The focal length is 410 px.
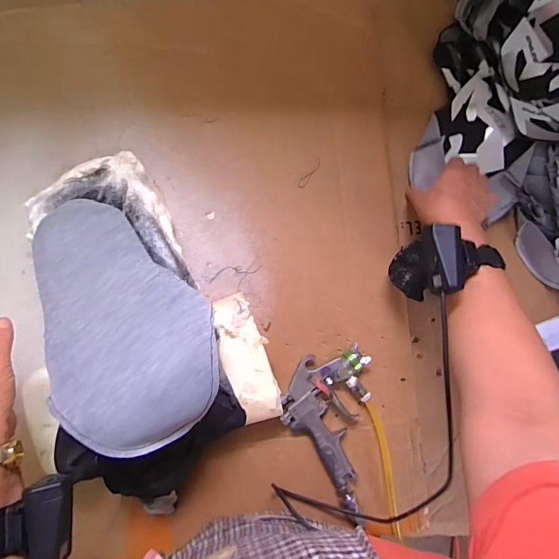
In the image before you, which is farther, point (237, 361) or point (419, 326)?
point (419, 326)

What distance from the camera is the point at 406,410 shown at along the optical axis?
0.559 metres

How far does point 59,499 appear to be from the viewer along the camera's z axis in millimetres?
334

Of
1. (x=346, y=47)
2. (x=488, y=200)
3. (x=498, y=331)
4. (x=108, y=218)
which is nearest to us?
(x=498, y=331)

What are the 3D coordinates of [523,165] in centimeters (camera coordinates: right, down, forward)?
(32.6, -15.3, 54.4)

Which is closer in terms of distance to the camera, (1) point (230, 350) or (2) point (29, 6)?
(1) point (230, 350)

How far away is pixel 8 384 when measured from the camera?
1.173 feet

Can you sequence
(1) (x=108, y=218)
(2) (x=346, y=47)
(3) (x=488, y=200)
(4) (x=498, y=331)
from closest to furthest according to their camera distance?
(4) (x=498, y=331) → (1) (x=108, y=218) → (3) (x=488, y=200) → (2) (x=346, y=47)

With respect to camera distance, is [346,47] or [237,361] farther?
[346,47]

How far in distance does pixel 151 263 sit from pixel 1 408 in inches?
7.09

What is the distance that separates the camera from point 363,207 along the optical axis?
0.558 meters

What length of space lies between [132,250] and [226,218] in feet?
0.517

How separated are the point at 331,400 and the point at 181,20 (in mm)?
569

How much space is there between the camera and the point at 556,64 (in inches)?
21.00

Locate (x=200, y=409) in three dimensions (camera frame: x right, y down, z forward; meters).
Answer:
(-0.077, 0.125, 0.393)

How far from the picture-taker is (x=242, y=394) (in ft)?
1.589

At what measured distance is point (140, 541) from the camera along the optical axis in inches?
21.08

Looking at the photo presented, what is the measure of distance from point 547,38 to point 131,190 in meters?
0.557

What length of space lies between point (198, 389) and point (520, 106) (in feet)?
1.810

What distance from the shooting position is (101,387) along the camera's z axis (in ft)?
1.274

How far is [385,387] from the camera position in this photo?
1.823 ft

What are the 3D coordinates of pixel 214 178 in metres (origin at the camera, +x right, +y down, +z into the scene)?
(-0.089, -0.139, 0.556)

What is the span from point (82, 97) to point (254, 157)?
0.248 meters
